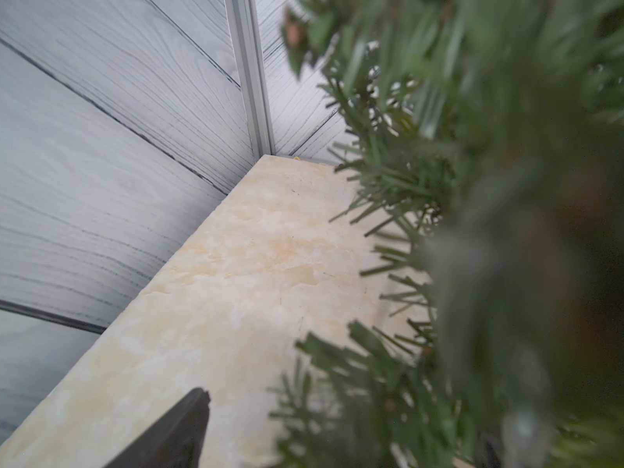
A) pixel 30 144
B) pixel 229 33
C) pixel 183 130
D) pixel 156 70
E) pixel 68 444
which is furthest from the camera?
pixel 229 33

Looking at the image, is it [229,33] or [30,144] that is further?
[229,33]

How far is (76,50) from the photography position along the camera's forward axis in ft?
0.733

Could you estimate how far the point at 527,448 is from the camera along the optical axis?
0.181ft

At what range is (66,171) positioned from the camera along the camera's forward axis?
225mm

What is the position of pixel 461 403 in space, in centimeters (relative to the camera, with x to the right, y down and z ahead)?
(4.6, 4.9, 7.6)

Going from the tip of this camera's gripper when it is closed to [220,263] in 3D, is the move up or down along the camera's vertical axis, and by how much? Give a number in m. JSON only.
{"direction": "up", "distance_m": 0.024}

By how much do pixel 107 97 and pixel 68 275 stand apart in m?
0.148

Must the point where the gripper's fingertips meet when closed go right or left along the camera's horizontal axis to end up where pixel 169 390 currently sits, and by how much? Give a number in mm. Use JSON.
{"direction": "left", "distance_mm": 117}

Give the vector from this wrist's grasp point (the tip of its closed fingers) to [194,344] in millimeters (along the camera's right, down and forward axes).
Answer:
(-108, 36, 139)

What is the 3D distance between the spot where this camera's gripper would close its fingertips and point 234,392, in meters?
0.142

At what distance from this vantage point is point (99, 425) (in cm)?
19.0

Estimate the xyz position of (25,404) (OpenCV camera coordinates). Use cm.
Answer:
(-22.0, 12.3, 20.9)

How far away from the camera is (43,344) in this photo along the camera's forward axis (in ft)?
0.717

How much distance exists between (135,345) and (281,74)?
368 mm

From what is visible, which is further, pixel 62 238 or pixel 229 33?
pixel 229 33

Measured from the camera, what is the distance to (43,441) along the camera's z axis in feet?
0.607

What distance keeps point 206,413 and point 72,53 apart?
27.1 cm

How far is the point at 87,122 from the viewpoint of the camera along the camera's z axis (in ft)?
0.772

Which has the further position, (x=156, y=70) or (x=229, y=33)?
(x=229, y=33)

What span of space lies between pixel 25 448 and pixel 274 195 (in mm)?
311

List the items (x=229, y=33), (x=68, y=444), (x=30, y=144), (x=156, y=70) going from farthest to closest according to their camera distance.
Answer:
(x=229, y=33), (x=156, y=70), (x=30, y=144), (x=68, y=444)

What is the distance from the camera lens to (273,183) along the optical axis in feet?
1.340

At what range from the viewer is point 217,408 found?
0.637 feet

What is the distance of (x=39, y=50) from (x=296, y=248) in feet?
0.804

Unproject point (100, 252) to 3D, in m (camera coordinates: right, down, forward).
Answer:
(-0.195, 0.017, 0.255)

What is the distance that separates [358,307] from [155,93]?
11.61 inches
